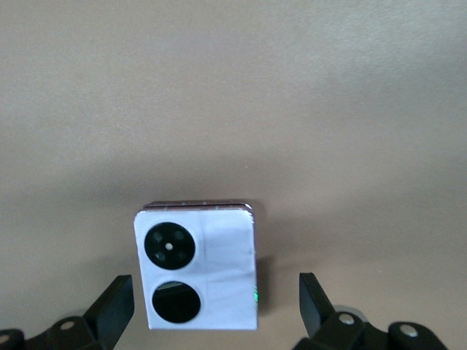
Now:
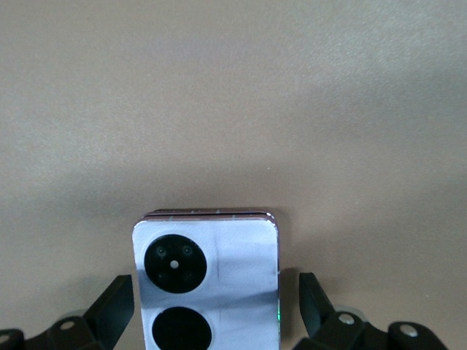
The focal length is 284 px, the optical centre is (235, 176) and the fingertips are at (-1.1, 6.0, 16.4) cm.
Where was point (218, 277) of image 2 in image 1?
[205, 257]
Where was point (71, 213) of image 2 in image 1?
[81, 205]
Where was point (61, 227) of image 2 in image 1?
[74, 217]
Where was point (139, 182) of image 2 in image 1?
[139, 178]
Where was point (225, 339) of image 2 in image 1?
[211, 307]
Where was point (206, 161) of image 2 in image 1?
[198, 156]
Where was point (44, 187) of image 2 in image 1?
[57, 183]
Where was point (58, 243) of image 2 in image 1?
[72, 230]
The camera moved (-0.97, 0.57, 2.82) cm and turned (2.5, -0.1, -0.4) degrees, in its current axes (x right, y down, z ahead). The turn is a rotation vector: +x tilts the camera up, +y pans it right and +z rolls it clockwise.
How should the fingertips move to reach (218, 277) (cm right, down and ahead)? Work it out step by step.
Same point in image 1: (205, 257)
Lens distortion: small
Corrected for the turn = (205, 257) rotated by (-2.5, 0.1, 0.4) degrees = (204, 270)
Disparity in x = 204 − 218 = -14 px
Pixels from centre = 204 − 235 = -31 px
Depth = (focal length × move right − pixels from centre × move ahead) / disparity = (284 × (-0.97) − (-31) × 2.82) / (-14) = (-275.48 − (-87.42)) / (-14) = -188.06 / (-14) = 13.4 cm
Right of the camera = (x − centre x) × depth / focal length = (218 − 235) × 13.4 / 284 = -0.8 cm
Down from the camera = (y − centre y) × depth / focal length = (277 − 176) × 13.4 / 284 = 4.8 cm
From the fingertips = (right, down, depth) − fingertips = (-0.8, 4.8, 13.4) − (-1.1, 6.0, 16.4) = (0.3, -1.2, -3.0) cm
Between the fingers? maybe
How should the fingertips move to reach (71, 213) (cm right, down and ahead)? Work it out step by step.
Same point in image 1: (81, 205)
Lens distortion: small
Corrected for the turn = (81, 205) rotated by (-2.5, 0.1, 0.4) degrees = (81, 216)
Disparity in x = 81 − 71 = 10 px
Pixels from centre = 81 − 235 = -154 px
Depth = (focal length × move right − pixels from centre × move ahead) / disparity = (284 × (-0.97) − (-154) × 2.82) / 10 = (-275.48 − (-434.28)) / 10 = 158.8 / 10 = 15.9 cm
Right of the camera = (x − centre x) × depth / focal length = (71 − 235) × 15.9 / 284 = -9.2 cm
Down from the camera = (y − centre y) × depth / focal length = (213 − 176) × 15.9 / 284 = 2.1 cm
From the fingertips = (right, down, depth) − fingertips = (-9.2, 2.1, 15.9) − (-1.1, 6.0, 16.4) = (-8.1, -3.9, -0.5) cm
Between the fingers? no
